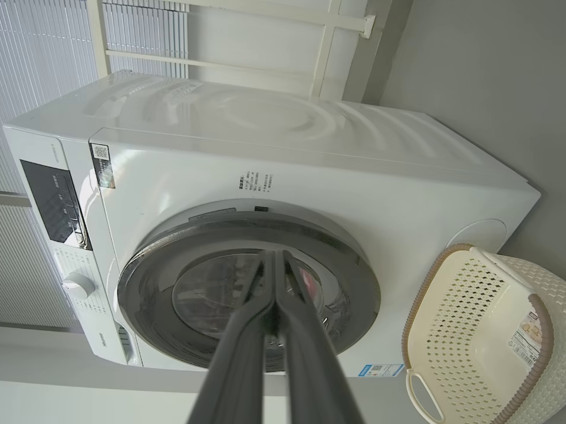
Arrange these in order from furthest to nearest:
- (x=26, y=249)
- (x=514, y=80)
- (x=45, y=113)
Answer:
(x=26, y=249) > (x=514, y=80) > (x=45, y=113)

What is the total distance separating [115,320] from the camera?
0.602 m

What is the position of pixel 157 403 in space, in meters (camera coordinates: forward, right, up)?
(1.651, -0.745, -1.145)

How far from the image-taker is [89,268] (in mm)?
512

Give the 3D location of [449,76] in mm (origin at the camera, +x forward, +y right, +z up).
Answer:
(725, 411, 337)

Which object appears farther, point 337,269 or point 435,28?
point 435,28

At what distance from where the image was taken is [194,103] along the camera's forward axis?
570mm

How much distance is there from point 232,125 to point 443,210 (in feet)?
1.230

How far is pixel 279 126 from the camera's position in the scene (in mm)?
527

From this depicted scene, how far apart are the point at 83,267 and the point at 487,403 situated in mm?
753

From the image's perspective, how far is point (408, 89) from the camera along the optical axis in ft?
2.951

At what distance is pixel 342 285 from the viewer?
0.499 m

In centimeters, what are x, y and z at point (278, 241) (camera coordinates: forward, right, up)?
(43.1, -0.7, -4.3)

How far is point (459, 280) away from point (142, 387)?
1.893 meters

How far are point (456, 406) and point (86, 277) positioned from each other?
27.60 inches

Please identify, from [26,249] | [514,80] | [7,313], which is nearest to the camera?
[514,80]

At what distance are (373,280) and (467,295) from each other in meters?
0.209

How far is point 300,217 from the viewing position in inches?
16.97

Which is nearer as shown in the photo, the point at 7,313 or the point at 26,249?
the point at 26,249

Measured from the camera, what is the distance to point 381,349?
0.680 m

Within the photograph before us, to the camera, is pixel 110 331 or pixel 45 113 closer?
pixel 45 113

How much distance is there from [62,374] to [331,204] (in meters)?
2.161

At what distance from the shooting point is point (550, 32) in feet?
1.561
